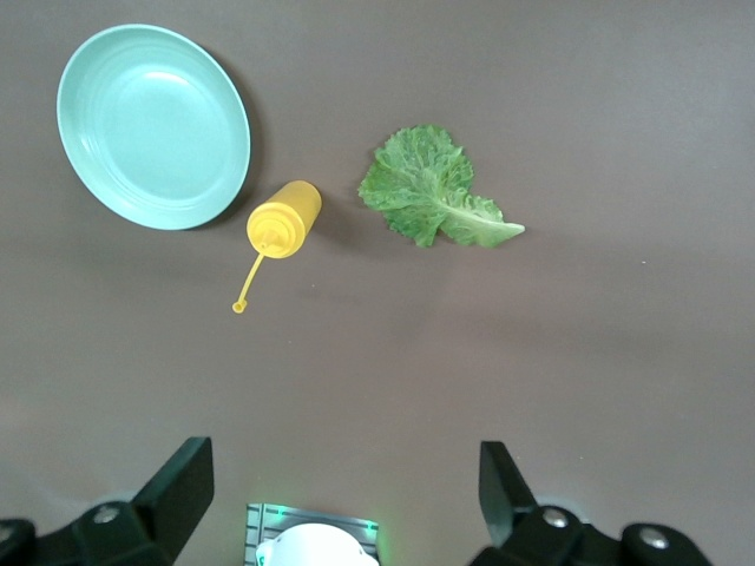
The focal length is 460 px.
Suppose the yellow squeeze bottle at (278, 224) was accidentally set down in the lettuce leaf's spot. To return it, should it go right or left in this view?
left

Would the lettuce leaf survive a crop that discards everything to the left of the gripper?
yes

